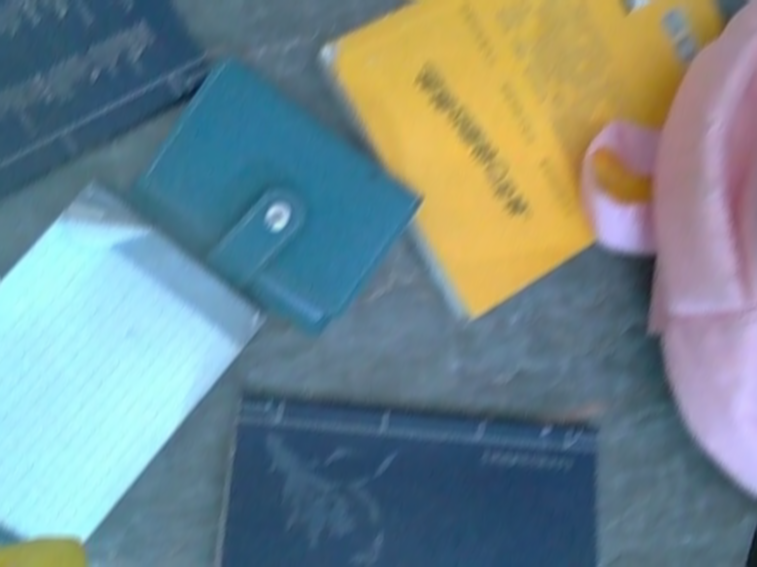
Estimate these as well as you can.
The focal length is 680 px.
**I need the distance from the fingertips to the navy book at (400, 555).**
The navy book at (400, 555) is 0.230m away.

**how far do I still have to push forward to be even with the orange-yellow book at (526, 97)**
0.273m or so.

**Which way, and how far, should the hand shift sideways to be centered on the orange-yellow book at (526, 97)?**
Maybe 0.053m right.

